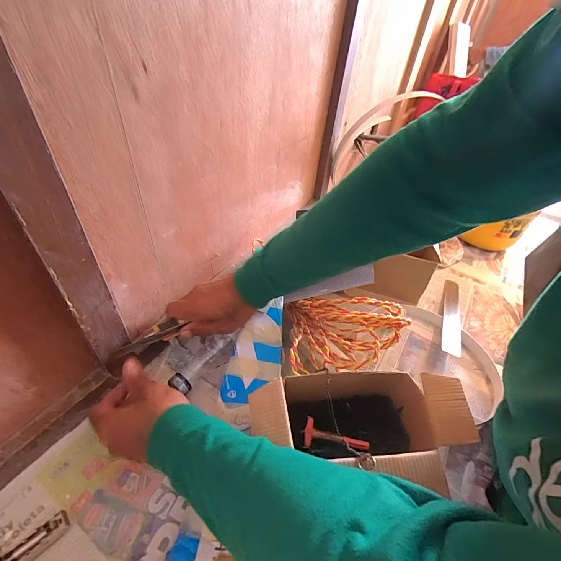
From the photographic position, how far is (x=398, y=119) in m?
1.122

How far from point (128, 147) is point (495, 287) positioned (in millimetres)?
711

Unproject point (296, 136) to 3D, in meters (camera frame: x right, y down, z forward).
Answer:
(0.030, -0.265, 0.557)

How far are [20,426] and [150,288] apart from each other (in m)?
0.198

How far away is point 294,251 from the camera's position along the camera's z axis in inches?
14.39

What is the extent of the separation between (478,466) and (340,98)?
65.1 centimetres

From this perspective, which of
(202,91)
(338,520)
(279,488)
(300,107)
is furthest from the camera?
(300,107)

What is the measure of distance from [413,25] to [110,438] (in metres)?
1.117

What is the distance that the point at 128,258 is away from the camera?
361 millimetres

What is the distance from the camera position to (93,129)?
269 millimetres

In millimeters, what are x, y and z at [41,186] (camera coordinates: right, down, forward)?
(-185, -73, 234)

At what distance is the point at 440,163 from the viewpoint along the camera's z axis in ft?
0.879

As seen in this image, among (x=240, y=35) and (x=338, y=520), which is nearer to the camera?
(x=338, y=520)

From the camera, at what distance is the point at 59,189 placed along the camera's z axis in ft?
0.808

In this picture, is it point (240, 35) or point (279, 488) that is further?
point (240, 35)

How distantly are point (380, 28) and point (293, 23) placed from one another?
369mm

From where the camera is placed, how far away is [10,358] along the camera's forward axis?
291 mm

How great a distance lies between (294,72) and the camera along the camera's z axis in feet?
1.517

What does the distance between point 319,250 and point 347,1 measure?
0.434 meters

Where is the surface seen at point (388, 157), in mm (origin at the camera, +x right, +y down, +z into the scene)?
(105, -120, 297)

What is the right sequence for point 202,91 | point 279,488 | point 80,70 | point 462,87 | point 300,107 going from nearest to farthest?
1. point 279,488
2. point 80,70
3. point 202,91
4. point 300,107
5. point 462,87

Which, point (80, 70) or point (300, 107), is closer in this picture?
point (80, 70)

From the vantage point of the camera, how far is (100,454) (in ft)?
1.158
